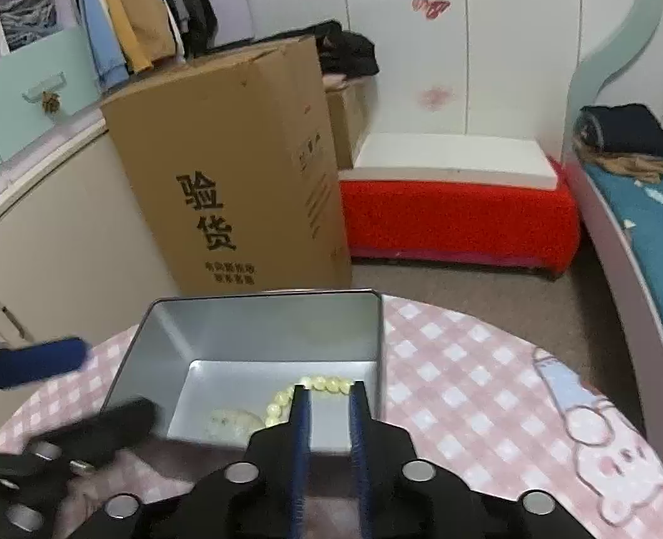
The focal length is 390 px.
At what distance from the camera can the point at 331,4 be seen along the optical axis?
111.1cm

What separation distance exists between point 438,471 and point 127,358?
187 mm

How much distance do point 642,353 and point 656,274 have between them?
182mm

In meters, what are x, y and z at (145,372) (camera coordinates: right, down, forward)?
(-0.114, 0.061, 0.211)

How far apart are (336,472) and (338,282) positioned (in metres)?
1.027

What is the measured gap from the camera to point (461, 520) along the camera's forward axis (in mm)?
59

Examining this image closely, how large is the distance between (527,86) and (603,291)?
0.780 m

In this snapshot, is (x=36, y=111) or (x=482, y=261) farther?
(x=482, y=261)

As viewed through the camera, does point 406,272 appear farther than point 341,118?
Yes

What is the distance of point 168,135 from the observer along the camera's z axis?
0.759m

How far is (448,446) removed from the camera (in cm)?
19.9

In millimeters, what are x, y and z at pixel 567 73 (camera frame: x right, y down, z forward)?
(823, -712, 1047)

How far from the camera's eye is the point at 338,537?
167 mm

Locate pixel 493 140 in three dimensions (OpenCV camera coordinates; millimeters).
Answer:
(587, -482, 1270)

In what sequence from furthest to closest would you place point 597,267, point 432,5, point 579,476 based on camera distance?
1. point 597,267
2. point 432,5
3. point 579,476

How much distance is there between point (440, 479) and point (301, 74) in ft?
2.901

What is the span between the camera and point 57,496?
2.92 inches

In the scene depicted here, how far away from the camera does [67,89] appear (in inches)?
29.06

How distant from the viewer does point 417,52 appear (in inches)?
46.25

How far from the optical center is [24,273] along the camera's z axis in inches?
24.10

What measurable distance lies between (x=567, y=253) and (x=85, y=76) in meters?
1.548

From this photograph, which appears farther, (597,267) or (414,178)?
(597,267)

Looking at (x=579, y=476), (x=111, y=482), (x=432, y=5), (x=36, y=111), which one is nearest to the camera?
(x=579, y=476)
